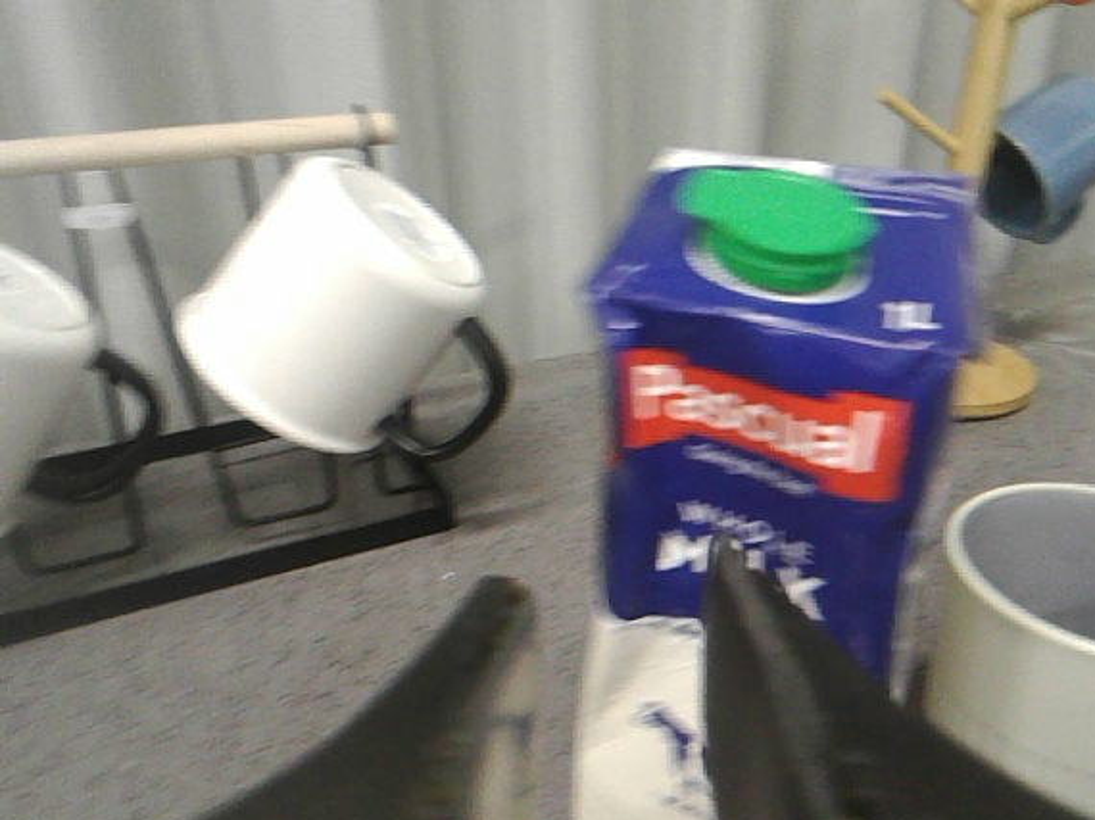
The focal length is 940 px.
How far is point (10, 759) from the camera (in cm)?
32.1
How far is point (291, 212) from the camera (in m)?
0.353
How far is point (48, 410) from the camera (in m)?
0.344
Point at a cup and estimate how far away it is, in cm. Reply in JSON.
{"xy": [327, 315], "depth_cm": 36.0}
